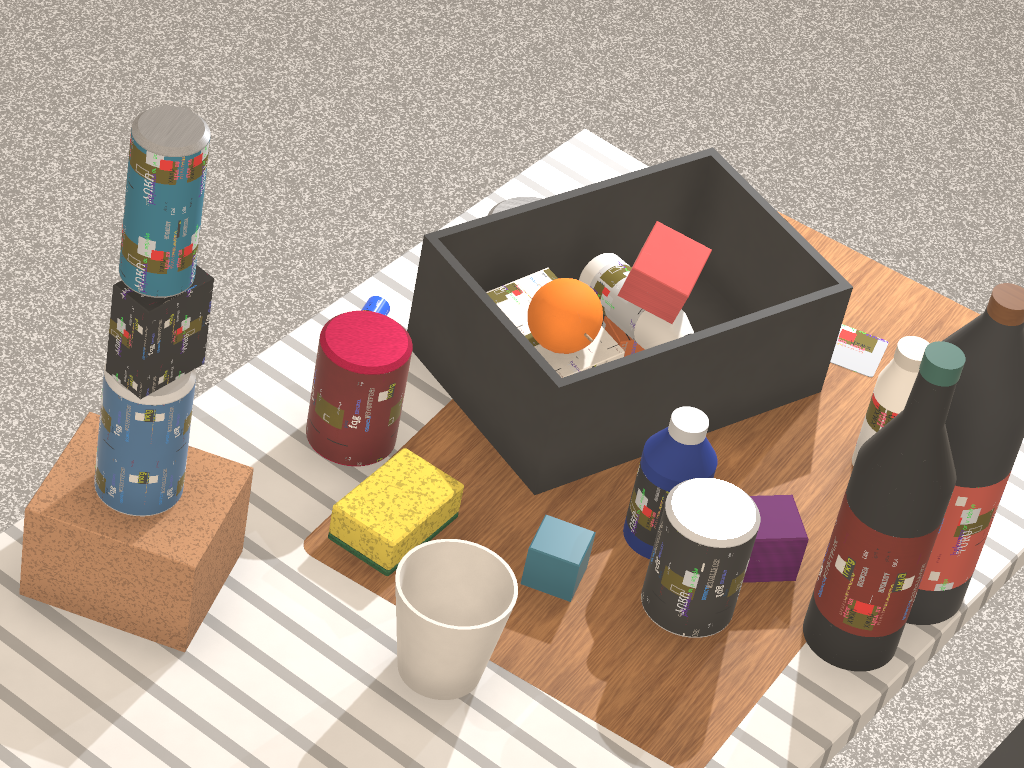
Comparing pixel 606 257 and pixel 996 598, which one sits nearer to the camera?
pixel 606 257

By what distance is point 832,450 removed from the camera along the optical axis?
2.527 meters

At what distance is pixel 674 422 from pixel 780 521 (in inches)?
5.07

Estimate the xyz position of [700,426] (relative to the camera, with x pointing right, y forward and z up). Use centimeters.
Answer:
(14.6, 232.9, -3.3)

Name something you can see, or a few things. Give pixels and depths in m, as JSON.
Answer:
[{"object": "block", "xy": [664, 272], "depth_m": 2.456}, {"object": "can", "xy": [700, 557], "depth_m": 2.277}]

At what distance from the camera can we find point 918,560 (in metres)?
2.269

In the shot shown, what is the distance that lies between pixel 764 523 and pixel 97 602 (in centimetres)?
52.9

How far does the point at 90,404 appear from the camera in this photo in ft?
12.315

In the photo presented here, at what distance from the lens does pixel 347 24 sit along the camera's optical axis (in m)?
4.426

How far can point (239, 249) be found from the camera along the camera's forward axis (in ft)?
13.174

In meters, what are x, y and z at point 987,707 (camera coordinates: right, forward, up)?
(0.572, 3.610, -0.389)

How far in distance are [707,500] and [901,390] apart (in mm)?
236

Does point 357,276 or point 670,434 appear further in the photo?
point 357,276

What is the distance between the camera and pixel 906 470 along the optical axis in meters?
2.210

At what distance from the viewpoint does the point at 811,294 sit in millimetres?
2484

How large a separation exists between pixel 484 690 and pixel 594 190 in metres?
0.488

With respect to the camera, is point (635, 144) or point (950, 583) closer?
point (950, 583)

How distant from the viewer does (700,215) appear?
2.641 m
